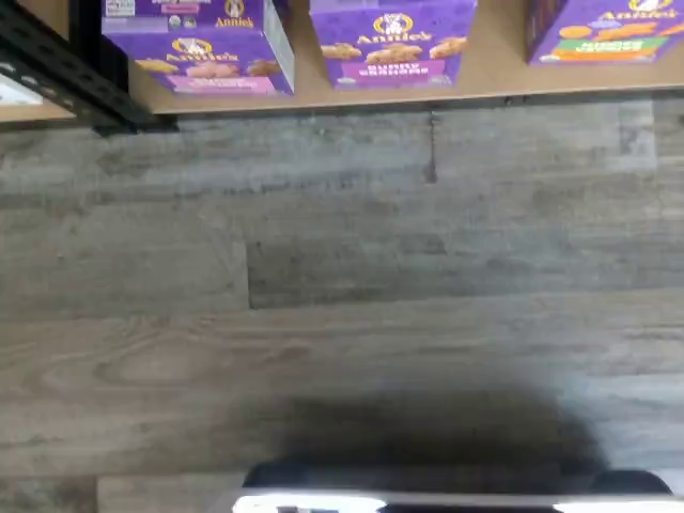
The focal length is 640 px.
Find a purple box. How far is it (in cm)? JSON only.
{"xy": [203, 47], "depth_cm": 57.3}
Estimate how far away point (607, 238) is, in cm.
77.4
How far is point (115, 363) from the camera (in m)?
0.808
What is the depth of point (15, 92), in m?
0.695
